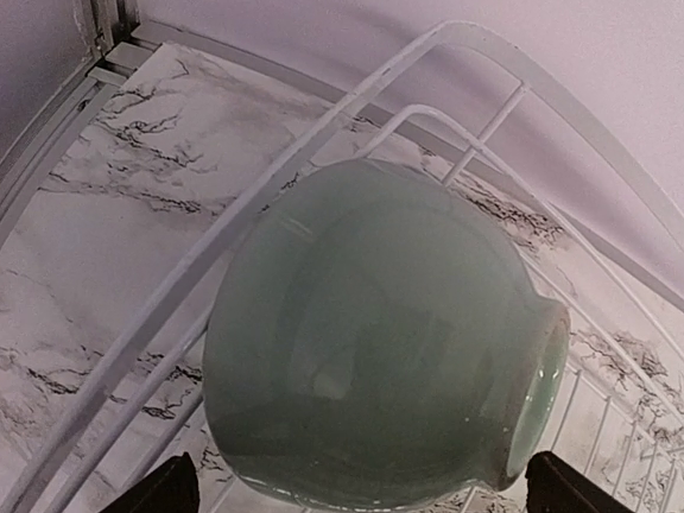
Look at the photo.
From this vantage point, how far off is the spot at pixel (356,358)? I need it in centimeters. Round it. about 8 centimeters
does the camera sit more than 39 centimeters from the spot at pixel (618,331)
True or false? false
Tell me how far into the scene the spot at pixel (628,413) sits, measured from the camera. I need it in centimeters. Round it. about 21 centimeters
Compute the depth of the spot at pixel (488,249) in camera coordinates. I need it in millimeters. about 93 millimeters
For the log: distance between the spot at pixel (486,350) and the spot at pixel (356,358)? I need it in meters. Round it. about 0.03 meters
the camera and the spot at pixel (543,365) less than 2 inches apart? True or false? false
